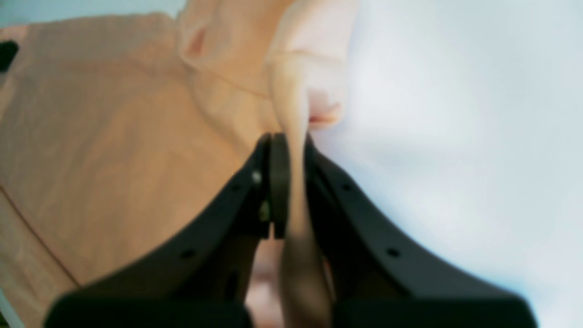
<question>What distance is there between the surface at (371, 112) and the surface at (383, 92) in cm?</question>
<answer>1.3 centimeters</answer>
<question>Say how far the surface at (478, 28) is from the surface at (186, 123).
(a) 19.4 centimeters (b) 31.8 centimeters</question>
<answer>a</answer>
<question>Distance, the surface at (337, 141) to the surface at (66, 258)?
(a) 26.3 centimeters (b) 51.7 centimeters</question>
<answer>a</answer>
